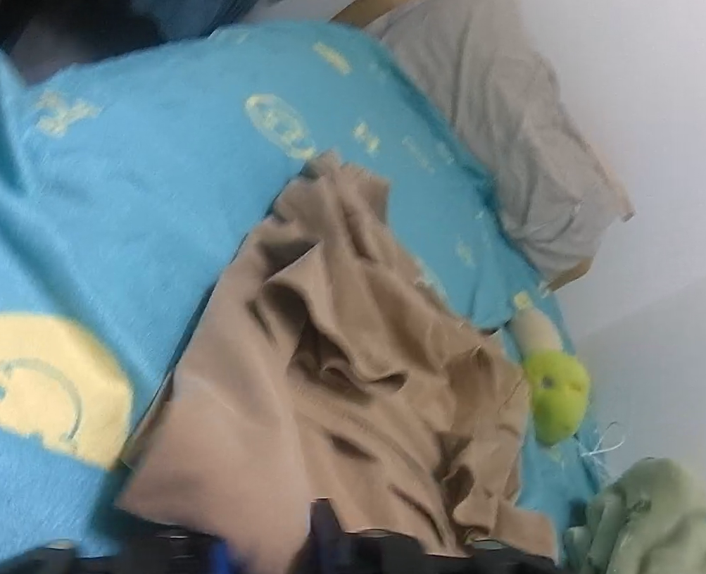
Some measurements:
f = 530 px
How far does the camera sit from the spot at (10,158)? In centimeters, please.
17.4 centimeters or so.
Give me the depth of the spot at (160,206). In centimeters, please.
Close to 24.7 centimeters.
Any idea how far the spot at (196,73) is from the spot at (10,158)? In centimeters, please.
About 23.4 centimeters.
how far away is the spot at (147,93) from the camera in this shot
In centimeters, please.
Estimated at 30.8 centimeters.
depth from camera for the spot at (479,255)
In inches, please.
Looks like 30.1 inches.
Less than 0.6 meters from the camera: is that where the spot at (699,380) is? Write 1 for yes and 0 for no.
0
